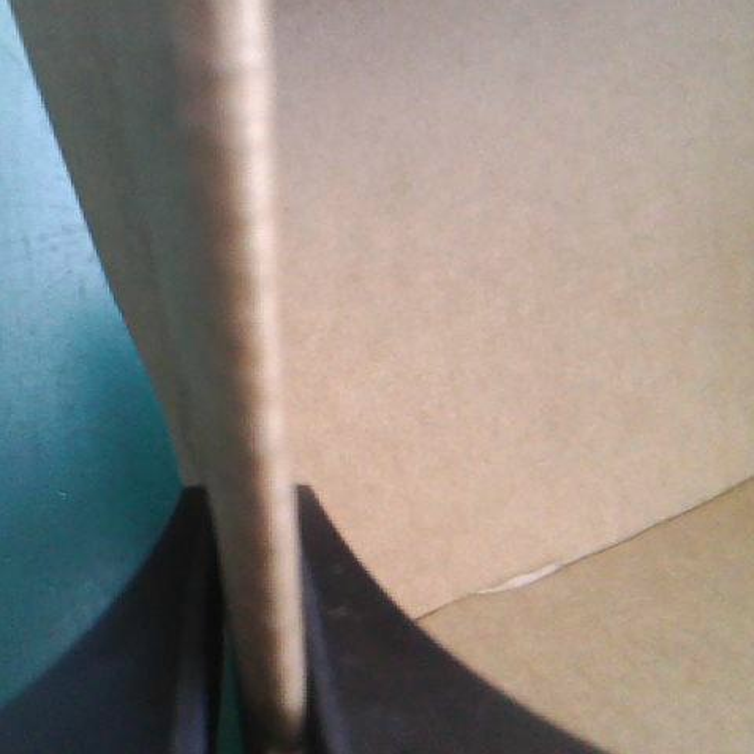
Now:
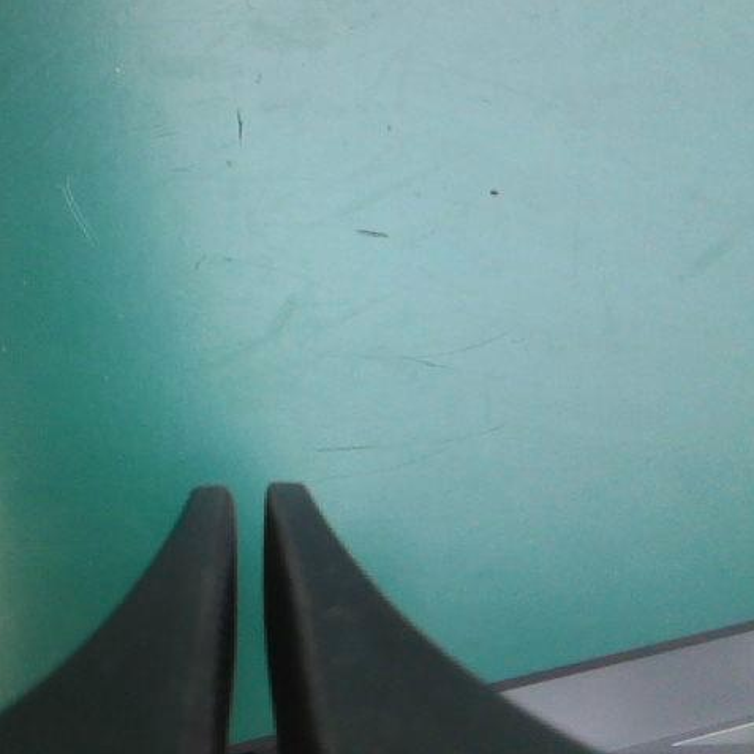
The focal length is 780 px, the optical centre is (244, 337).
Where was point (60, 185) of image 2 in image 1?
out of view
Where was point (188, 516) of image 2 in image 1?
on the gripper
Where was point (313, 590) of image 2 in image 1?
on the gripper
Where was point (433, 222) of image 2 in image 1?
out of view
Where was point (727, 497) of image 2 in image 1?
out of view
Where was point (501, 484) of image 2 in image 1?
out of view
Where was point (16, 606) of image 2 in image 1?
out of view
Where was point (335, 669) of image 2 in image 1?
on the gripper
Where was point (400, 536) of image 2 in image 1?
out of view
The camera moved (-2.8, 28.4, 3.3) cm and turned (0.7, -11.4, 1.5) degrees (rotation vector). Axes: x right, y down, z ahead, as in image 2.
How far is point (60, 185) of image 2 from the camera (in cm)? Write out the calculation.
Match in image 1: out of view, so can't triangulate
Depth by eye ≈ 22.6 cm
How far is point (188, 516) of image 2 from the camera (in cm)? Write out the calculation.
Match in image 1: it moves with the camera, so can't triangulate
Depth by eye ≈ 10.3 cm
